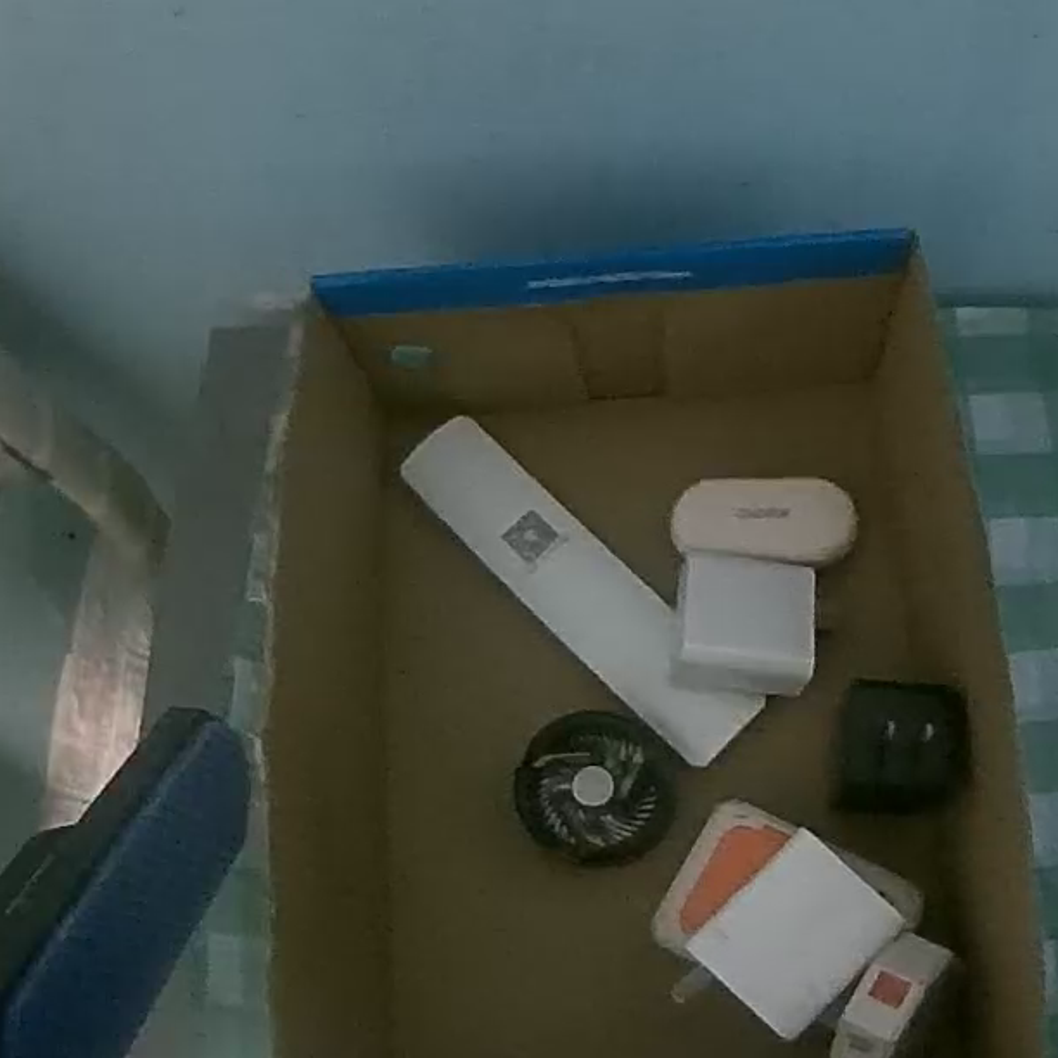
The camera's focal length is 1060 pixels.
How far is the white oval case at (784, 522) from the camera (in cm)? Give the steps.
Physical size: about 7.7 cm
Edge pixels: (671, 522), (858, 522)
Size in pixels = 858 - 671 = 187 px
Depth = focal length * physical size / size in pixels = 1060 * 7.7 / 187 = 43.6 cm
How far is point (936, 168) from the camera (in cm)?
42.4
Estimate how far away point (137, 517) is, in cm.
57.7
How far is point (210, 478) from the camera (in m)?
0.472
